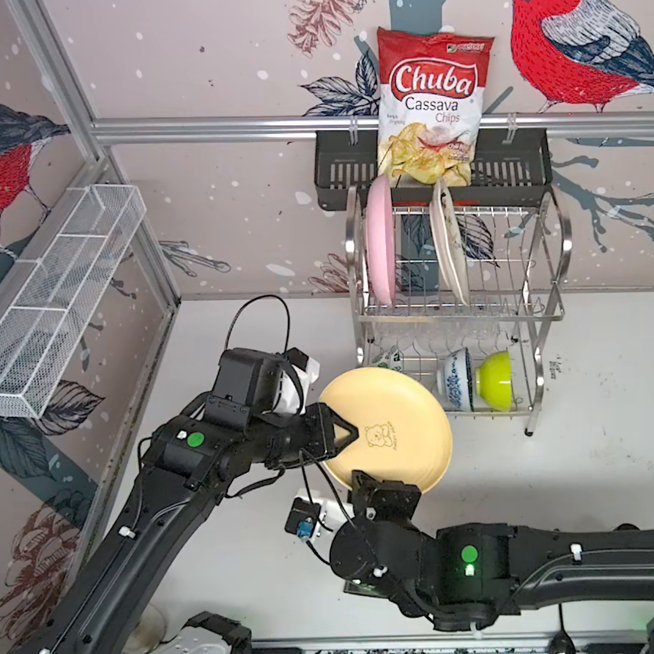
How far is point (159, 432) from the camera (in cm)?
52.3
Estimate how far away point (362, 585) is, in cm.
48.4
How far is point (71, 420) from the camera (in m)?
0.92
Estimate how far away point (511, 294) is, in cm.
106.5
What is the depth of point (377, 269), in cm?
72.8
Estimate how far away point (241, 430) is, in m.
0.55
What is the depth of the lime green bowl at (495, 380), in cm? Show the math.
Edge pixels: (495, 352), (495, 409)
True size ≈ 10.2 cm
Size in the image = 409 - 352 = 57 px
Focal length ≈ 530 px
Depth = focal length × true size / size in the image = 530 × 10.2 / 57 = 94.8 cm
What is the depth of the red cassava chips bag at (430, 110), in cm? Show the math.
Edge pixels: (378, 105), (481, 114)
True size ≈ 17.0 cm
Size in the image = √((481 - 378)² + (114 - 105)²) = 103 px
Depth = focal length × true size / size in the image = 530 × 17.0 / 103 = 87.5 cm
